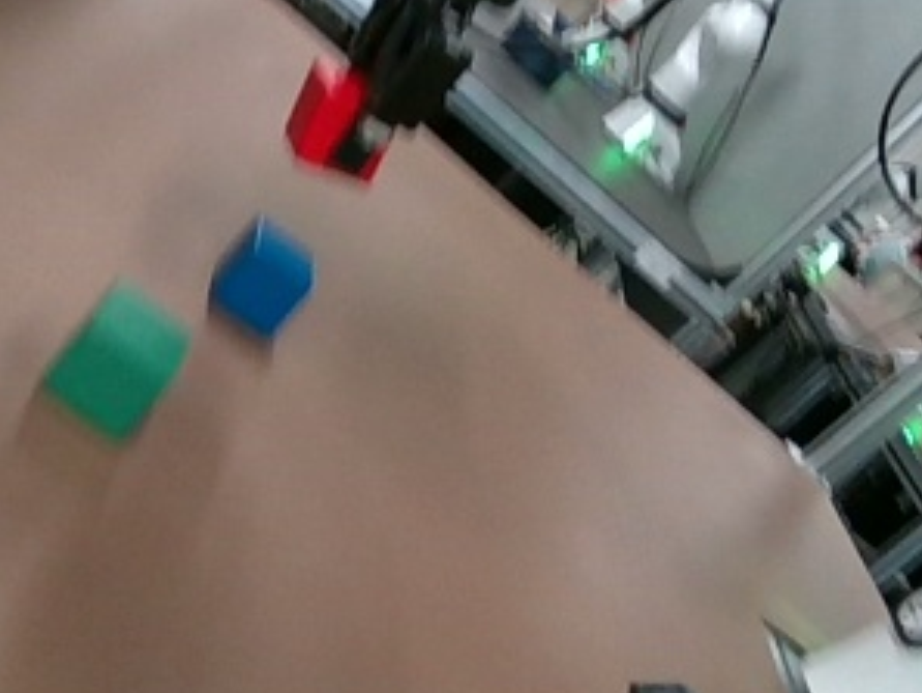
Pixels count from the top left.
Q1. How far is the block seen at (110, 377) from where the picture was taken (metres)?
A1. 0.580 m.

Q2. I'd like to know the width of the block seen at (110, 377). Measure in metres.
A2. 0.065 m.

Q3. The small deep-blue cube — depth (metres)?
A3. 0.776 m.

